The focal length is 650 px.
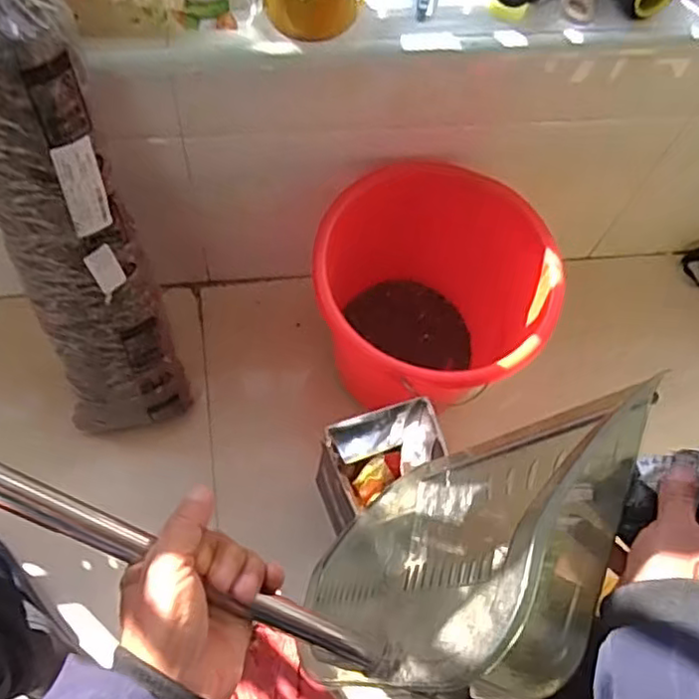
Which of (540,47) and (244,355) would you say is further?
(244,355)

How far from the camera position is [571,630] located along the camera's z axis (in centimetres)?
41.7

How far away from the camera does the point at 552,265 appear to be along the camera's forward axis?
786 millimetres

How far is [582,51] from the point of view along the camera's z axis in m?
0.746

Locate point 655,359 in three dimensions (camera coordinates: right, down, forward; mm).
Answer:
(477, 27, 1051)

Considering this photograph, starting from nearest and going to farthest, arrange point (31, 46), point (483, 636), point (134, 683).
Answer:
point (134, 683) → point (483, 636) → point (31, 46)

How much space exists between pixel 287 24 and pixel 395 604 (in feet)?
1.829

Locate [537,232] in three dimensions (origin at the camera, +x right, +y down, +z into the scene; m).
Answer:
(0.216, -0.125, 0.807)

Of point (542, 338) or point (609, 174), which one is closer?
point (542, 338)

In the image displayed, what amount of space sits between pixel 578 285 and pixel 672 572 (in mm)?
730

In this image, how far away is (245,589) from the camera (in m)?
0.361

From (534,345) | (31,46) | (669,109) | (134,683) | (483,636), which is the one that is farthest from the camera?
(669,109)

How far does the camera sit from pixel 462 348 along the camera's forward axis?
38.27 inches

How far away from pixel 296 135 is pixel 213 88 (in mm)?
107

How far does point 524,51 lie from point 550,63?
3.2cm

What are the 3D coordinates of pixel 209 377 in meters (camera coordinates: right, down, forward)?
(-0.201, 0.047, 0.932)

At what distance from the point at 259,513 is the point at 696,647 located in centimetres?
64.0

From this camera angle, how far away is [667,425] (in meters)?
1.032

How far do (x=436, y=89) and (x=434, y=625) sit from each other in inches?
22.29

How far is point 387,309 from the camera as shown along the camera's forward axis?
3.197 ft

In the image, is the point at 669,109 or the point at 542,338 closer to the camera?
the point at 542,338

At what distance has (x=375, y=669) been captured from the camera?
0.396 m

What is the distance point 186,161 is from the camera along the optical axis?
2.609 feet
